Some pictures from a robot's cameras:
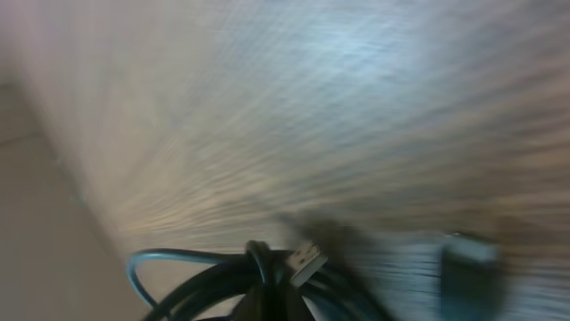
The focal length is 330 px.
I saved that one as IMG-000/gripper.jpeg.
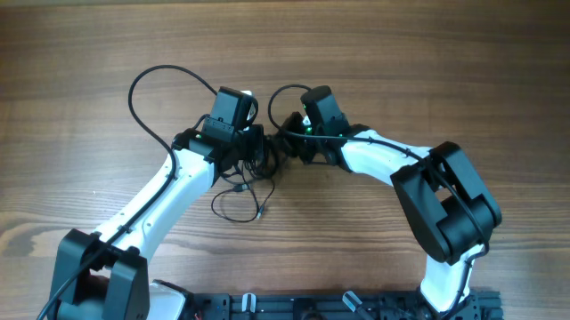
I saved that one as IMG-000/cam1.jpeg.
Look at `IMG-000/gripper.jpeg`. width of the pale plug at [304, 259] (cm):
1.2
